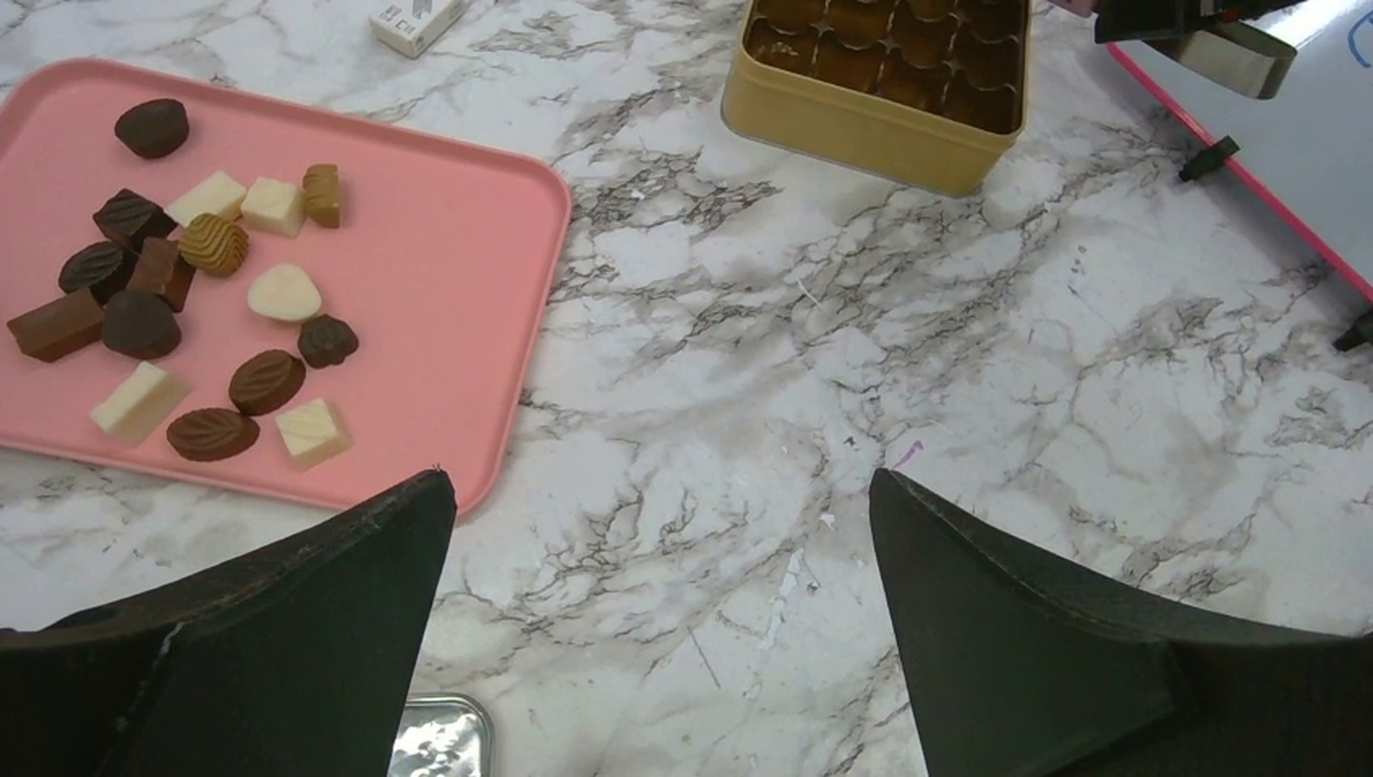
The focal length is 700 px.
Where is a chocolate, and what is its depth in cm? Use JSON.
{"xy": [216, 242], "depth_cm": 35.0}
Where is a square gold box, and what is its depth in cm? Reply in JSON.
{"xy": [858, 138], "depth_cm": 43.8}
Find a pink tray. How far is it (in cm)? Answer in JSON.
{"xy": [437, 242], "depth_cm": 39.4}
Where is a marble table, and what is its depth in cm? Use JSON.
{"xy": [811, 373], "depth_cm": 40.3}
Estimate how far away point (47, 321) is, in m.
0.330
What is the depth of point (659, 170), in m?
0.438
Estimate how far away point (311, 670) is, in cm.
9.2
